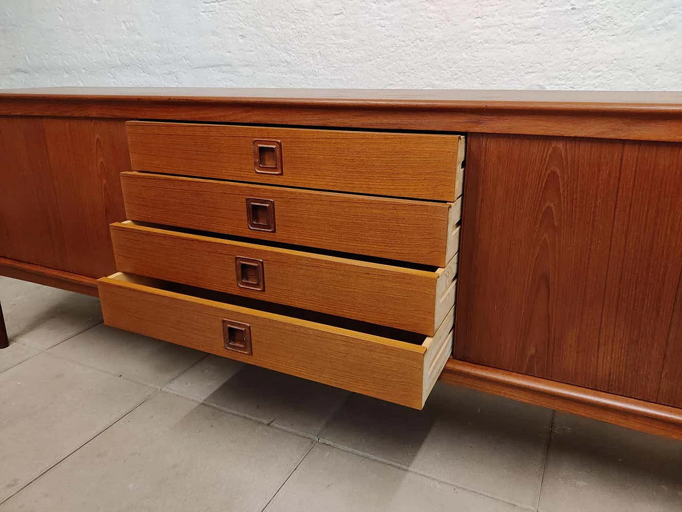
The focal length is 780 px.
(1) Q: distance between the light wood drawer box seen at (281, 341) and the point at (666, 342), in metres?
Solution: roughly 0.505 metres
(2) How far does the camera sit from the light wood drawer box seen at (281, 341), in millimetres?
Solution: It's about 1080 millimetres away.
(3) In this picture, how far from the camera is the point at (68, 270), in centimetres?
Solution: I'd estimate 144.4 centimetres.
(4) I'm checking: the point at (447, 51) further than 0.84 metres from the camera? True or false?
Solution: true
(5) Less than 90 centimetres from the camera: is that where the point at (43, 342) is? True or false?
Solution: false
